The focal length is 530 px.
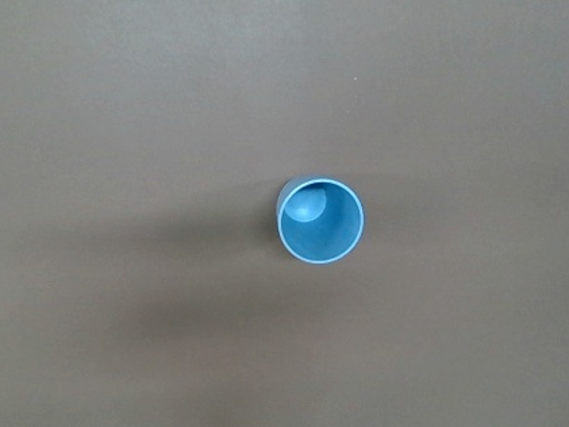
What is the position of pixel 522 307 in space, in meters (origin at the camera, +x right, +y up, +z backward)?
(0.281, -0.113, -0.641)

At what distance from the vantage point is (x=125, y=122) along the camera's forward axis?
53.6 cm

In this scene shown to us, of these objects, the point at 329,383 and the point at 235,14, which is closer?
the point at 235,14

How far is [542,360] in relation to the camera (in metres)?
0.662

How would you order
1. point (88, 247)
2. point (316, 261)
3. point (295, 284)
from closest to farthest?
point (316, 261) < point (88, 247) < point (295, 284)

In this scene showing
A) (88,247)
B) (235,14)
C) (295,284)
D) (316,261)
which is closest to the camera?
(316,261)

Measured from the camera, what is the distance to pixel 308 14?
53.5cm

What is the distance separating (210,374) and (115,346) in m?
0.118

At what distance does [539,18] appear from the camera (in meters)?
0.564

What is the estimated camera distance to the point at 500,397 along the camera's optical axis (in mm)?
669

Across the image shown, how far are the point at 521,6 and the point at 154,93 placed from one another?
14.83 inches

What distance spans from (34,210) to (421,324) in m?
0.461

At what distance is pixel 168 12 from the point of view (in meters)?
0.518

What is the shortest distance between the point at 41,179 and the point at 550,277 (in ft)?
1.928

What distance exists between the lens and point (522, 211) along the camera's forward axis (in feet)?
2.009

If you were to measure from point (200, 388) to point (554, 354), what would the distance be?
438 millimetres

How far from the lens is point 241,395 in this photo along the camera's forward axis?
0.627m

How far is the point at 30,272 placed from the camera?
560 millimetres

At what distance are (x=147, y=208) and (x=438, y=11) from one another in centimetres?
35.7

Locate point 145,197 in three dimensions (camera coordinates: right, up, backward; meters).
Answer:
(-0.150, 0.017, -0.557)

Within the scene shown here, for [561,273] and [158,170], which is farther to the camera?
[561,273]

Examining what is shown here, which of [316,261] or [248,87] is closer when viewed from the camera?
[316,261]

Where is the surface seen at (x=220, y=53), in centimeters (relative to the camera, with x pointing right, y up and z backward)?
(-6.5, 16.0, -53.3)
